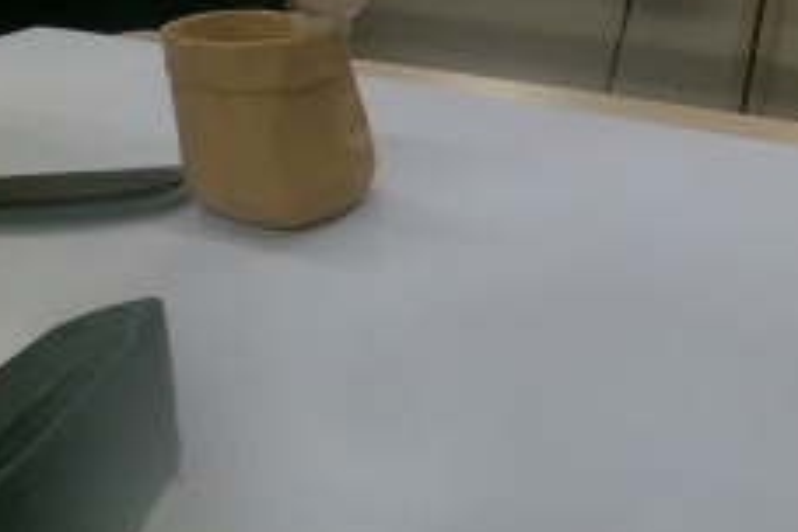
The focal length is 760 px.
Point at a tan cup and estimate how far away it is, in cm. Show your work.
Position in the image: (267, 106)
Opposite edges: (181, 132), (360, 101)
Apparent size = sqrt((360 - 181)^2 + (132 - 101)^2) = 182 px
True size: about 7.4 cm
Depth = focal length * true size / apparent size = 760 * 7.4 / 182 = 30.9 cm
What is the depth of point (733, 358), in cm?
24.2
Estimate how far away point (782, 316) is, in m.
0.263
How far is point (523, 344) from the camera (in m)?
0.250
